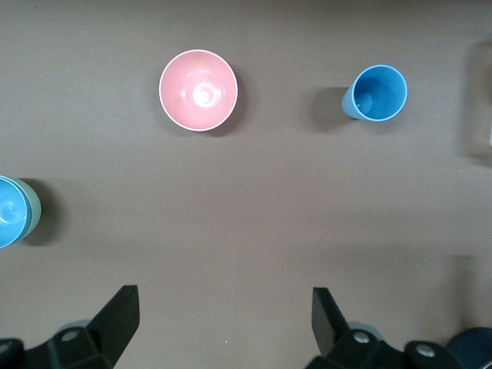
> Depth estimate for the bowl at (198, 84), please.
542 mm
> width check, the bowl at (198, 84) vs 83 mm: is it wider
Yes
